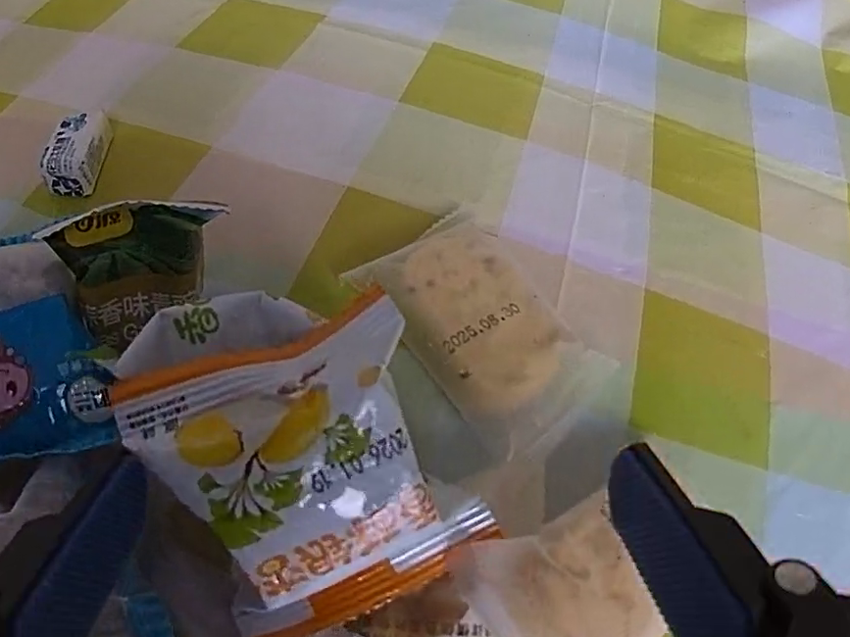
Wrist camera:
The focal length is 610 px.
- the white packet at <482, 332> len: 7 centimetres
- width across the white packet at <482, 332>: 4 centimetres
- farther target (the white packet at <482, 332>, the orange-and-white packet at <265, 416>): the white packet
